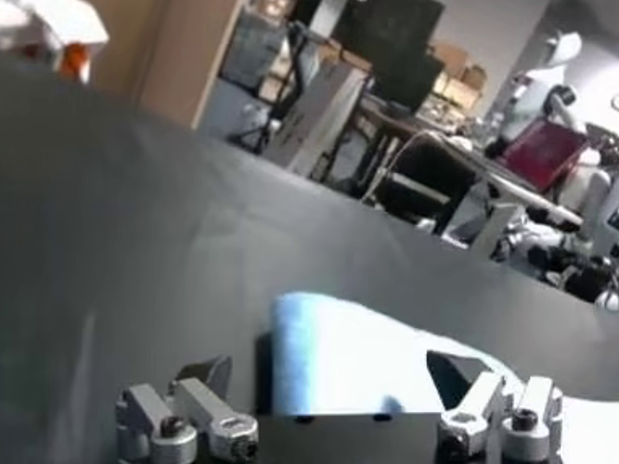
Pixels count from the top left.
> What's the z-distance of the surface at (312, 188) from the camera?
~1.9 feet
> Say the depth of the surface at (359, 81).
~7.7 feet
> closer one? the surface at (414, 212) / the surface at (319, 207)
The surface at (319, 207)
